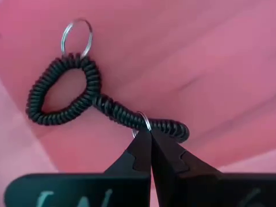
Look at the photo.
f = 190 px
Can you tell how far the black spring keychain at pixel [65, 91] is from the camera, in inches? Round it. 5 inches
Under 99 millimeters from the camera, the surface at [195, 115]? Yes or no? No
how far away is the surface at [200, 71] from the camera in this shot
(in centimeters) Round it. 12 centimeters
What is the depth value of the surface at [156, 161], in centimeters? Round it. 9 centimeters
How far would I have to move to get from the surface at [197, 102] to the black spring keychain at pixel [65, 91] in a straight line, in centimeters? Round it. 9 centimeters
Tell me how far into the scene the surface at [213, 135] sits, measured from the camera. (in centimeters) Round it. 14 centimeters
